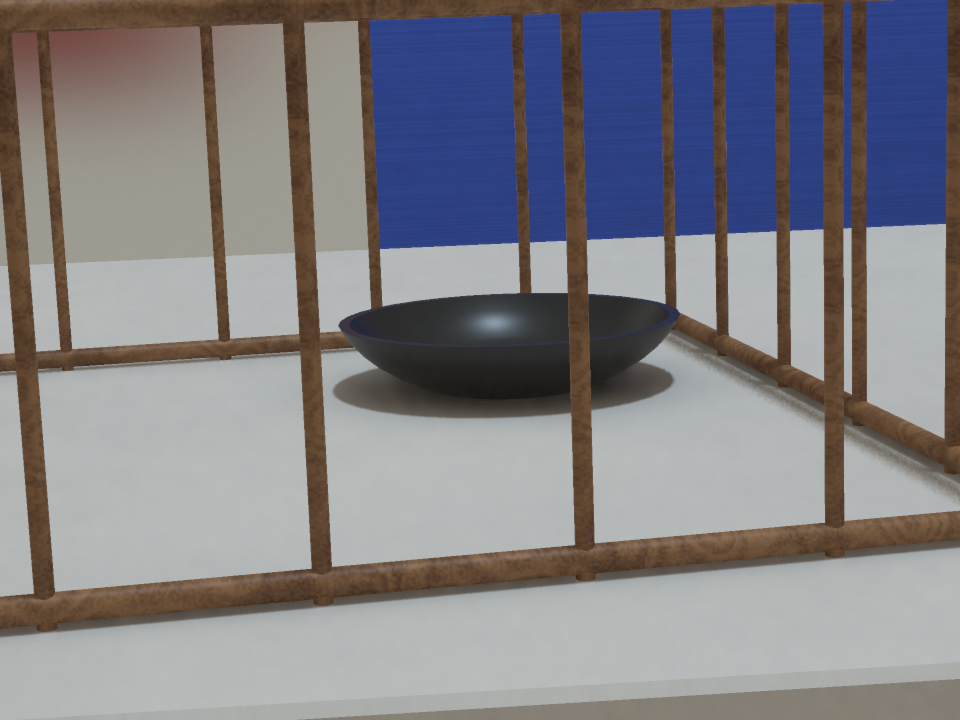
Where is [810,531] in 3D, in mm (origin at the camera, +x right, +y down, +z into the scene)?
(62, 32, 355)

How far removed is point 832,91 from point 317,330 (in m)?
0.102

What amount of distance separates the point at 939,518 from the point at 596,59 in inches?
43.56

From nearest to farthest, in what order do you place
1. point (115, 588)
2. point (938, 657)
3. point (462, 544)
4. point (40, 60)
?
point (938, 657) → point (115, 588) → point (462, 544) → point (40, 60)

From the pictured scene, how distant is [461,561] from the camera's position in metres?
0.343

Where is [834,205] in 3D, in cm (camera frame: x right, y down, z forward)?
(6.4, -2.8, 34.5)

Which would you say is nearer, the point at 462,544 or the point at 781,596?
the point at 781,596

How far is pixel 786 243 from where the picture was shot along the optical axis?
0.512 metres

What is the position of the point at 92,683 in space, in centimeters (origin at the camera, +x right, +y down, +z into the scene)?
(-6.2, 5.1, 30.3)

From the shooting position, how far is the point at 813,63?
144.9cm

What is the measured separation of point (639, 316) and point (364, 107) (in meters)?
0.111

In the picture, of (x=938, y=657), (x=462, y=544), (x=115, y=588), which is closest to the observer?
(x=938, y=657)

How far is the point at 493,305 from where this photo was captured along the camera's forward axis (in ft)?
1.894

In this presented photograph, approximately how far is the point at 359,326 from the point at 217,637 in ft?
0.745

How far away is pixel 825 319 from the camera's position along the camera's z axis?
1.148 ft

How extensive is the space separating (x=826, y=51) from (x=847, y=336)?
0.867 feet

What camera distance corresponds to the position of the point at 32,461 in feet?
1.065

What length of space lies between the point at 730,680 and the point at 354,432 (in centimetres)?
20.2

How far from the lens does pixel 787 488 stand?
1.344 feet

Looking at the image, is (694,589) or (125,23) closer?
(125,23)

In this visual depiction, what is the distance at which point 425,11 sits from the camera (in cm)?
32.5

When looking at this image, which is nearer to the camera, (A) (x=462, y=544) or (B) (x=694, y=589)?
(B) (x=694, y=589)

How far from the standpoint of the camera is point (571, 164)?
13.17 inches
